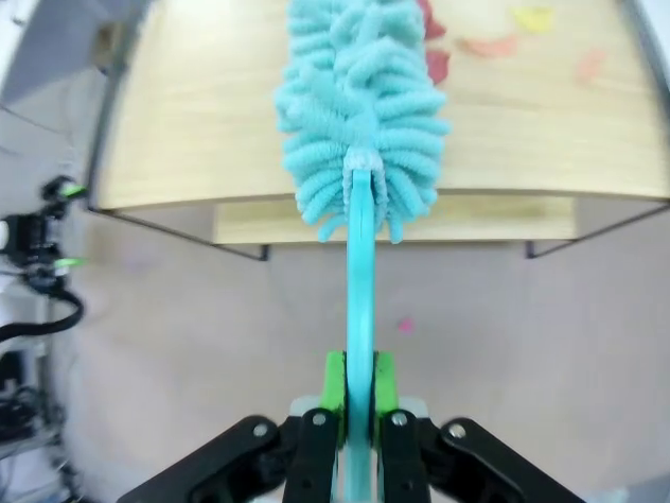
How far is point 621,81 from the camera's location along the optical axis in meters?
0.180

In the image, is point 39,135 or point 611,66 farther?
point 39,135

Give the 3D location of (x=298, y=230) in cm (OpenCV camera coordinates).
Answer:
(-3.8, -2.2, 40.5)

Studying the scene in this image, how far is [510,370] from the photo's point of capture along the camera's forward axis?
0.473 meters

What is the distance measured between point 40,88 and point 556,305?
4.585ft

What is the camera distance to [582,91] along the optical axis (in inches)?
7.42

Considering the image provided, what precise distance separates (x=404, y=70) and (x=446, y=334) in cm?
42.7

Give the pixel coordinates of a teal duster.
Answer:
[362, 115]

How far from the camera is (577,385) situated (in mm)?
442

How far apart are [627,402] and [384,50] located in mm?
574

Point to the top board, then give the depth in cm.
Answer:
(187, 136), 24.0 cm

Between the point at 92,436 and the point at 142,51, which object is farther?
the point at 92,436

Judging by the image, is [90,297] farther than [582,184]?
Yes

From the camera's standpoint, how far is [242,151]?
0.230 meters

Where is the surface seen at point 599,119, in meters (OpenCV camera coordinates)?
(0.159, -0.080, 0.184)

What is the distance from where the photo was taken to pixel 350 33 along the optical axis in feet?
0.464

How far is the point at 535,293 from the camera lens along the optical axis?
475mm

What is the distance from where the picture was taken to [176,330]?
2.038 ft

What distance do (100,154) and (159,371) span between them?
19.05 inches
